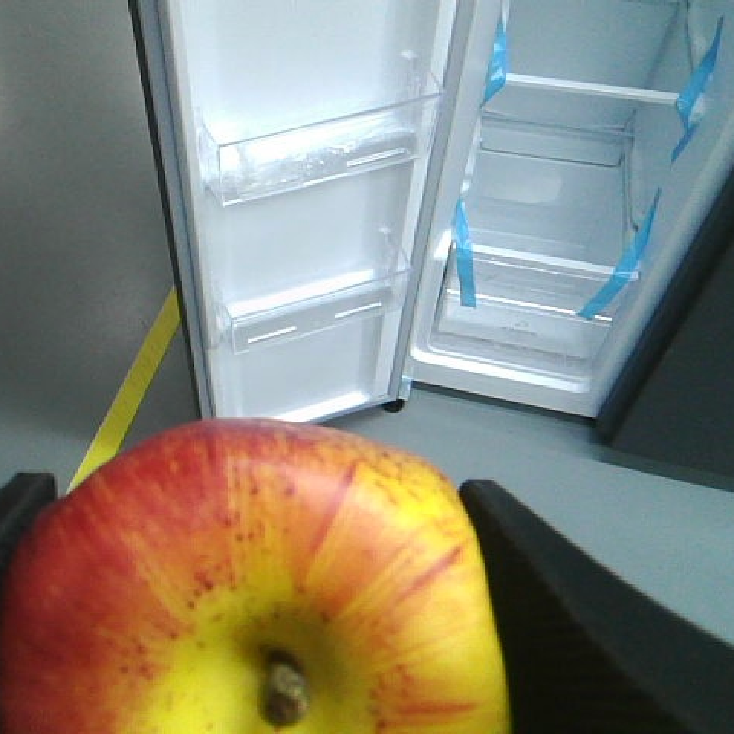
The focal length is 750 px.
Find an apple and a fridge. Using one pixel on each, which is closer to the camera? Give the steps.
Apple: at (250, 577), depth: about 9.1 cm
Fridge: at (450, 194), depth: about 116.5 cm
Comparison: 9.1 < 116.5
Closer to the camera: apple
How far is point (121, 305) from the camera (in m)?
1.704
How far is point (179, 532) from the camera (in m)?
0.091
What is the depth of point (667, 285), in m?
1.153
